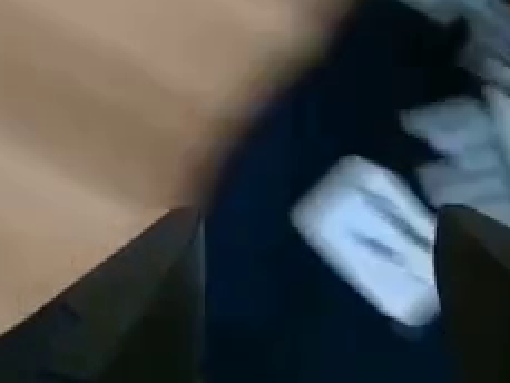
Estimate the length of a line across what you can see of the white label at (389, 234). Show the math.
Actual size ≈ 3.8 cm
Edges: (345, 280), (422, 202)
Size in the image = √((422 − 345)² + (280 − 202)²) = 110 px
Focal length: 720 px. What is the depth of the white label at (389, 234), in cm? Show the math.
Distance = focal length × actual size ÷ size in the image = 720 × 3.8 ÷ 110 = 24.9 cm
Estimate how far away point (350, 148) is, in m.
0.24
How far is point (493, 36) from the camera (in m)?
0.24
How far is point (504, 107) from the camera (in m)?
0.23
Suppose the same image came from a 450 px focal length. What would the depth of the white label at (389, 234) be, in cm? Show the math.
Distance = focal length × actual size ÷ size in the image = 450 × 3.8 ÷ 110 = 15.5 cm
